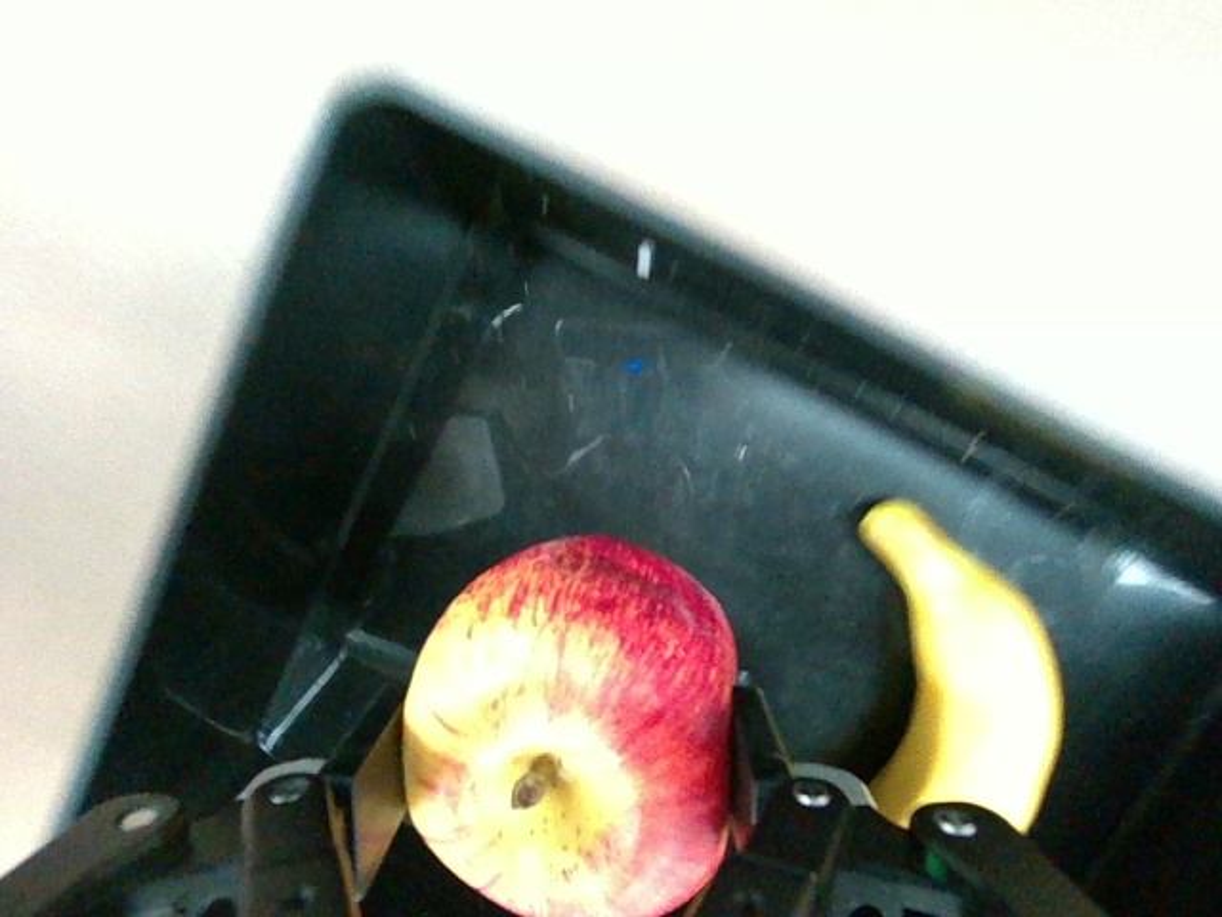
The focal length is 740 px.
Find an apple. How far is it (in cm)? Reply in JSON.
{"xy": [569, 726], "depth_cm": 12.6}
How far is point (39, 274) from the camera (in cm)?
25.2
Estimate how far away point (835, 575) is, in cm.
25.3
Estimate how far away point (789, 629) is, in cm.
25.7
